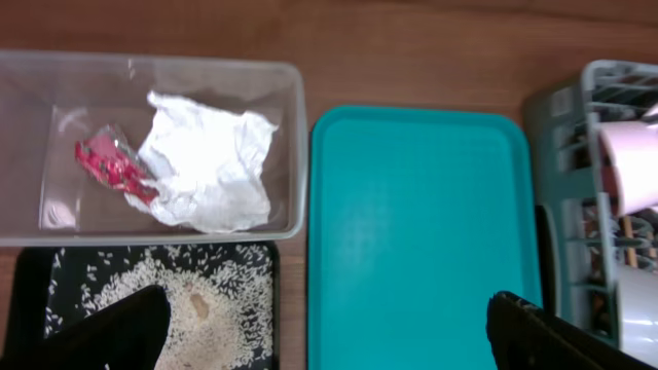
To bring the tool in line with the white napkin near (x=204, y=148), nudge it left.
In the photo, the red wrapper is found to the left of the gripper.
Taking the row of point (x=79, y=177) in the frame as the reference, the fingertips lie below it.
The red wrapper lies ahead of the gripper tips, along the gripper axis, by 11.1 in.
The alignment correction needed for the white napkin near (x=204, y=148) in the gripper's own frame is 6.1 in left and 2.6 in down.
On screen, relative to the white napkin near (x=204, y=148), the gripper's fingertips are lower.
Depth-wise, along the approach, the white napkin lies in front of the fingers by 12.4 in.
